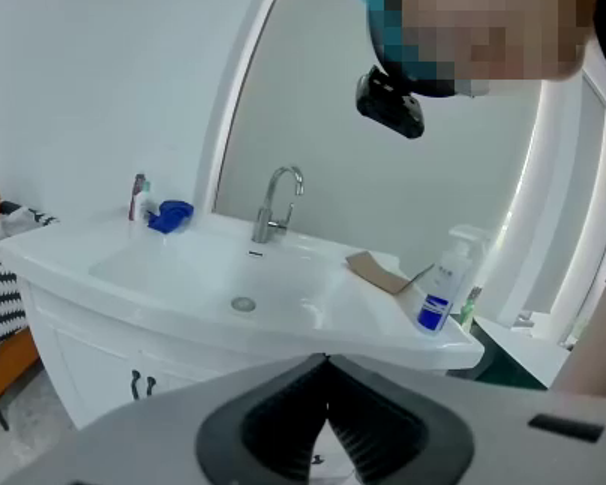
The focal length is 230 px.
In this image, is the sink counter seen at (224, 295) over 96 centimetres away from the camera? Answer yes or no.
No.
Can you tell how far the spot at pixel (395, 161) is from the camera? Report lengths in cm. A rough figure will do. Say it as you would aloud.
Ninety-one centimetres.
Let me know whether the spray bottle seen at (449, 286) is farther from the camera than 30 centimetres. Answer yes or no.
Yes.
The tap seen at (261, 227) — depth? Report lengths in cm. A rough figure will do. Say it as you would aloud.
Seventy-one centimetres.
